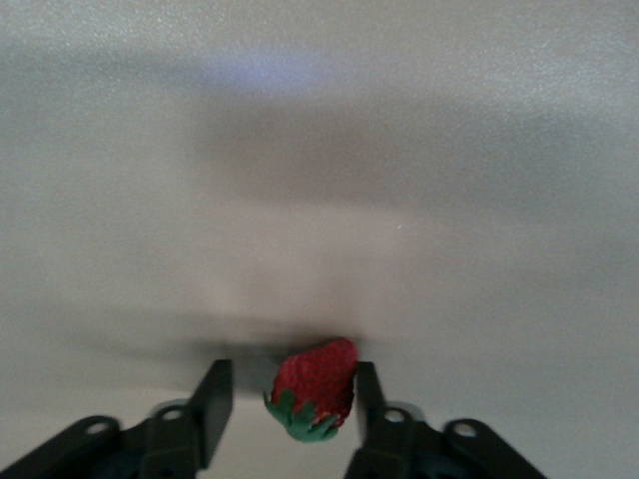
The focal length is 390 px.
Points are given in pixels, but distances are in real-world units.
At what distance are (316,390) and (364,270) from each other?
4.7 centimetres

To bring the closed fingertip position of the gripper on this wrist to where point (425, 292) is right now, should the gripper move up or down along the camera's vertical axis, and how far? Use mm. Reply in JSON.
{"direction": "up", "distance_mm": 40}

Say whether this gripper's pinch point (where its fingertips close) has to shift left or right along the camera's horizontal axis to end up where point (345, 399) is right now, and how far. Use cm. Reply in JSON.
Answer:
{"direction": "right", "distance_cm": 2.0}

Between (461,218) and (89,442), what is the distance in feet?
0.437

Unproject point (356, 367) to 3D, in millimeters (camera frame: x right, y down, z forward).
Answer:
(14, 49, 150)

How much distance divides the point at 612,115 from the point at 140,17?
15.3 cm

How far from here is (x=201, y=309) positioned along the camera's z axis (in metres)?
0.151

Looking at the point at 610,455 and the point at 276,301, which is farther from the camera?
the point at 610,455

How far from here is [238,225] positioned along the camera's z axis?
0.139 m

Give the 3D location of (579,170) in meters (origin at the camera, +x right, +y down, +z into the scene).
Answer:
(0.089, -0.025, 0.133)

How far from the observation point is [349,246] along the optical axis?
0.143m

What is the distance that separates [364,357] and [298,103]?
103 millimetres

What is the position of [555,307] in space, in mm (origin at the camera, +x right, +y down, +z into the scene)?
(93, 27, 153)

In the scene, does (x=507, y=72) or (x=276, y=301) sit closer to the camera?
(x=507, y=72)

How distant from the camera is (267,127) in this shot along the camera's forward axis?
0.127 m

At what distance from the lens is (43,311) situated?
0.150 meters

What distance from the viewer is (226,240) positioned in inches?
5.56

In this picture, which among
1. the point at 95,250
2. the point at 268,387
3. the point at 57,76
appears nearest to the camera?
the point at 57,76

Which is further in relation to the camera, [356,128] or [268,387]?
[268,387]

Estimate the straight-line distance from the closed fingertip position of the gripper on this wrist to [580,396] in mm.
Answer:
125

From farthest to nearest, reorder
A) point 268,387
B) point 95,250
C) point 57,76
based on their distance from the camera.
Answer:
point 268,387 > point 95,250 > point 57,76

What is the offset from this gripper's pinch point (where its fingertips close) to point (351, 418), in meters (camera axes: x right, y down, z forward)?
(0.024, 0.019, 0.006)

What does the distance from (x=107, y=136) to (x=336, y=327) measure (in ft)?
0.353

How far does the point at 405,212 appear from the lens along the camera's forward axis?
138mm

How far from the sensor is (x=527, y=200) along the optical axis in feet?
0.449

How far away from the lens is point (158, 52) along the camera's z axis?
0.389 ft

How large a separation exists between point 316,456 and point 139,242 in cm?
12.4
